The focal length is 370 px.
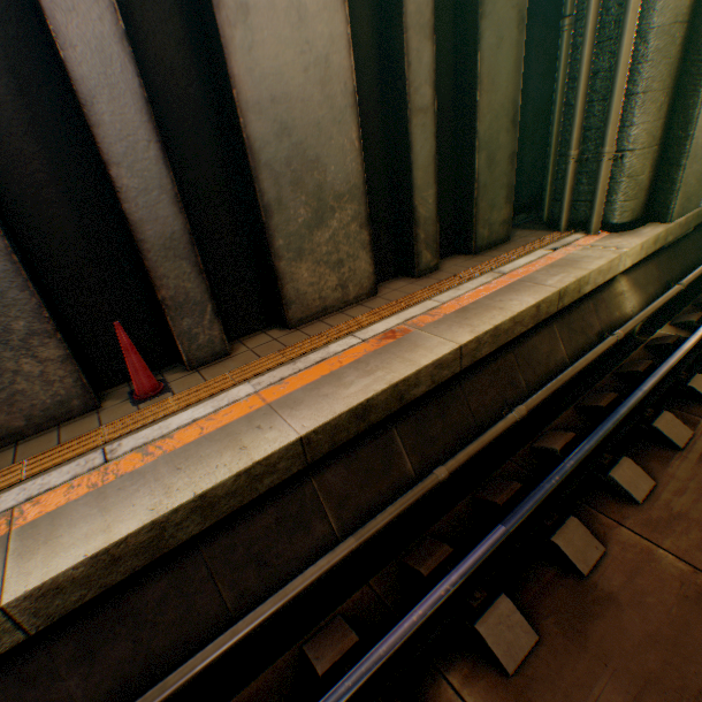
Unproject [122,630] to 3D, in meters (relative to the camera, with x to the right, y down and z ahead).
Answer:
(-1.58, 1.92, 2.50)

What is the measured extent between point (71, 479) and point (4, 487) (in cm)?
55

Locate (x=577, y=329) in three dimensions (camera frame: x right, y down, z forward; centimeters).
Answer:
(328, -31, 543)

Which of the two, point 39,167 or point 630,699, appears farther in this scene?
point 39,167

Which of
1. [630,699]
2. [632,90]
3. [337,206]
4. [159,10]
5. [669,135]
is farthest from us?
[669,135]

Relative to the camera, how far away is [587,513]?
3.42 m

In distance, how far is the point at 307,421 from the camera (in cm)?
316

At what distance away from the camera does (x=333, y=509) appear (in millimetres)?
3324

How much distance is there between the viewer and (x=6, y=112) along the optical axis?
3.00 metres

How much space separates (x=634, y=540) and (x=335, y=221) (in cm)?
450

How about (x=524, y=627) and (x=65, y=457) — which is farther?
(x=65, y=457)

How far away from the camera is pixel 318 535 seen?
3.23m

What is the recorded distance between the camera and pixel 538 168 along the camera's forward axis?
851 cm

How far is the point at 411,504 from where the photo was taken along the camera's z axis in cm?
351

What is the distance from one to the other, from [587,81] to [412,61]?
11.2ft

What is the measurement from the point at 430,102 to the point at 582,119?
3.14 m

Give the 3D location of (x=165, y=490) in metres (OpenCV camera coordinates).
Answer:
(-1.37, 1.03, 2.67)

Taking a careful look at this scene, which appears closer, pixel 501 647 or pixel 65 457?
pixel 501 647

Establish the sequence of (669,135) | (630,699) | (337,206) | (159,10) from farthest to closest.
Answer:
1. (669,135)
2. (337,206)
3. (159,10)
4. (630,699)

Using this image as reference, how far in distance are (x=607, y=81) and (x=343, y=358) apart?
652cm

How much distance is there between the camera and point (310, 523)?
3.21 m

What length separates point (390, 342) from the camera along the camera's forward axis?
4.24m

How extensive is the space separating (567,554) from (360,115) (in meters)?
5.40
